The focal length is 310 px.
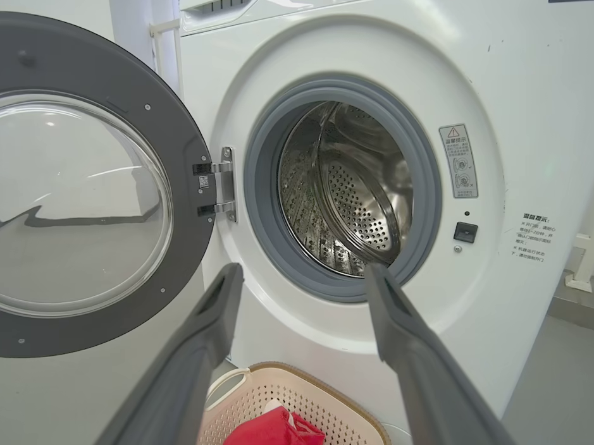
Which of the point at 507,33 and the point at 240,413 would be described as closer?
the point at 507,33

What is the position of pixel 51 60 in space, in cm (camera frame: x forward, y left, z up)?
(39.0, 30.8, 20.4)

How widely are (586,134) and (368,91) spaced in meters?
0.226

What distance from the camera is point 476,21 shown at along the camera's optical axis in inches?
12.12

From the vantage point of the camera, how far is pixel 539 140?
11.69 inches

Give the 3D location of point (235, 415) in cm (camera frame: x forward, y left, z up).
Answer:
(55.3, 11.8, -36.5)

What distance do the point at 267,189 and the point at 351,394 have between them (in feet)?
1.333

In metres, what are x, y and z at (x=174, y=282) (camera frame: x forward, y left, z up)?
(0.559, 0.225, -0.111)

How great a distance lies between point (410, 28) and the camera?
1.131 ft

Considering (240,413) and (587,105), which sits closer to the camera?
(587,105)

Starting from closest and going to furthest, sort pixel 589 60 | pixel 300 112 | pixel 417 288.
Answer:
pixel 589 60
pixel 417 288
pixel 300 112

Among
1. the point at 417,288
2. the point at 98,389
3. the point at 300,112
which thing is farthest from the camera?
the point at 98,389

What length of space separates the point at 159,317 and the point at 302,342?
0.609 meters

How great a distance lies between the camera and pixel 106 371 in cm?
74.6

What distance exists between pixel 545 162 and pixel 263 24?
394mm

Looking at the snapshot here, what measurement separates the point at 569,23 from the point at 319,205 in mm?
663

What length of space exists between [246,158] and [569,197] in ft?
1.488

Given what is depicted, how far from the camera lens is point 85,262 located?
0.449 m

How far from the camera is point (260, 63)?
0.495 meters

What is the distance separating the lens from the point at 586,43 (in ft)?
0.862

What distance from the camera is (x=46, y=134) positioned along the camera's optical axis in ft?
1.282

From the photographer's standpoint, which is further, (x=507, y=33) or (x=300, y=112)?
(x=300, y=112)

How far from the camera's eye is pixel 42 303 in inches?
16.72
